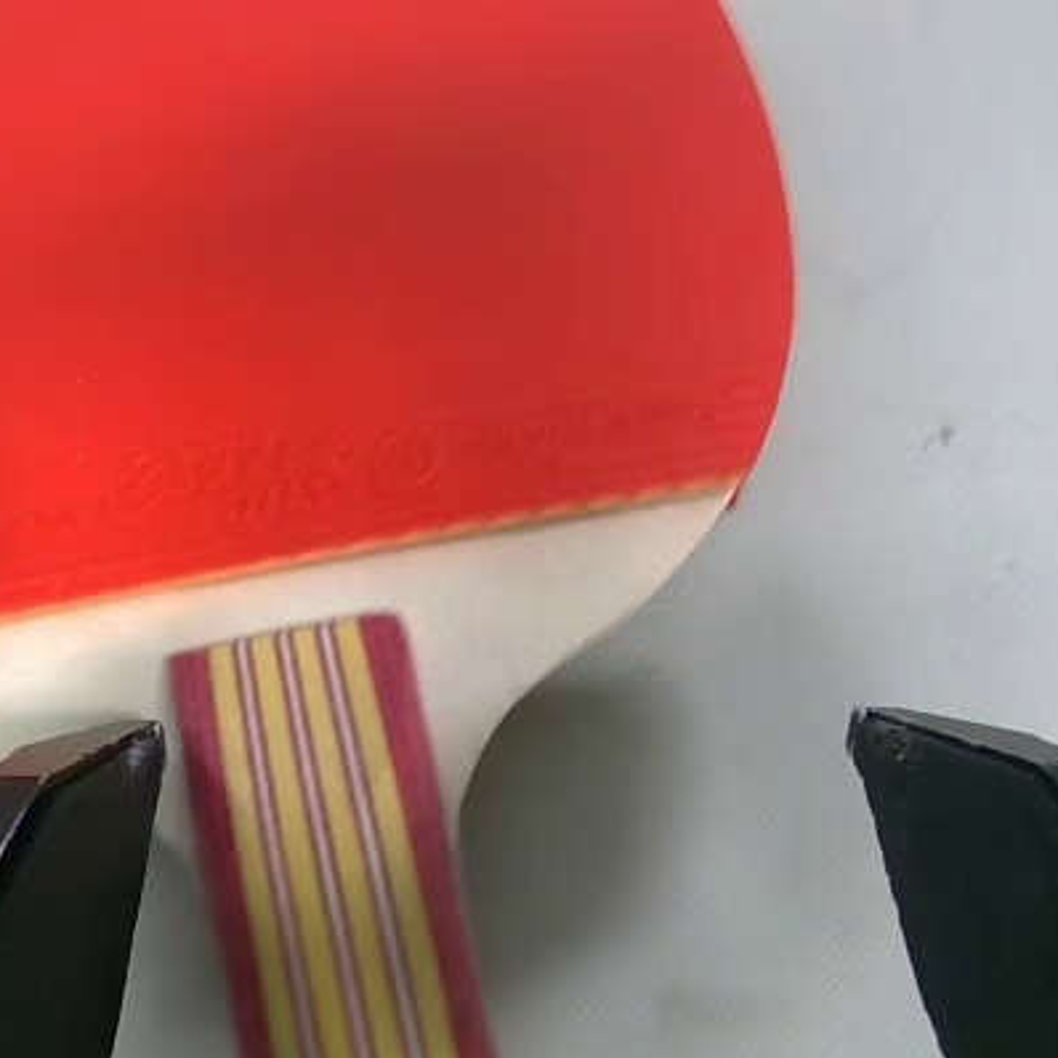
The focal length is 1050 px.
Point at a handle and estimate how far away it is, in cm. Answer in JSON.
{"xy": [346, 931], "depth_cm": 10.7}
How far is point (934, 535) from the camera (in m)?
0.135
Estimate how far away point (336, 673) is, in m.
0.102
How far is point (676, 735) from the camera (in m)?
0.125
